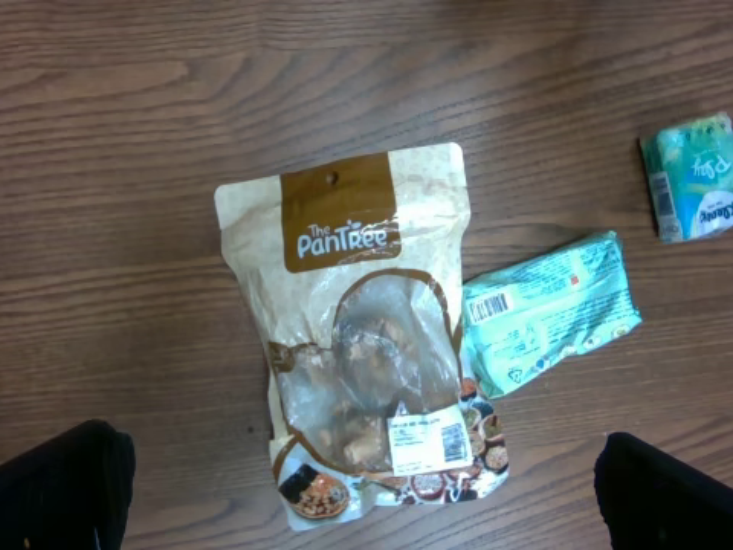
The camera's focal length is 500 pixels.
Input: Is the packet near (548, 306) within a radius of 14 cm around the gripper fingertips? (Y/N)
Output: N
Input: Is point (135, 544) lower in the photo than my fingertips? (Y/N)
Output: Y
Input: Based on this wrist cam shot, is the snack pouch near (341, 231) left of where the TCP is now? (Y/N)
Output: Y
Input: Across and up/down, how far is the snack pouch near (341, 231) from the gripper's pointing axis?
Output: left by 1.2 cm, down by 3.2 cm
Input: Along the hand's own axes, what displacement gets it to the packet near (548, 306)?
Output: right by 12.0 cm, down by 8.6 cm, forward by 20.8 cm
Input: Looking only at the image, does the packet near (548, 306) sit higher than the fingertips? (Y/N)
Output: Y
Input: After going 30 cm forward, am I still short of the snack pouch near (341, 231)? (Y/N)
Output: N
